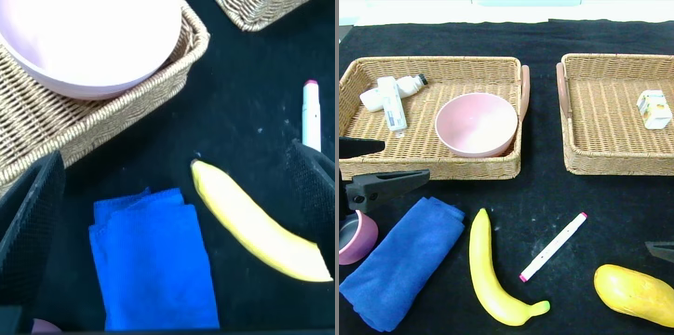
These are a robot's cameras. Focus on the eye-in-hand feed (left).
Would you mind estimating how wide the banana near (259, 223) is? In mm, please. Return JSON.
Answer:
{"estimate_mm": 36}
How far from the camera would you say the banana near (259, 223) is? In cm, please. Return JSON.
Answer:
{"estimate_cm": 26.7}
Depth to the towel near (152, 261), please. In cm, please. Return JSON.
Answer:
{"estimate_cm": 23.2}
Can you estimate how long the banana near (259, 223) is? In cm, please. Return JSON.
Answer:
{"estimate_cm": 15.1}
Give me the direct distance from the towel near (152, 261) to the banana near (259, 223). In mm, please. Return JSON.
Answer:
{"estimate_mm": 104}
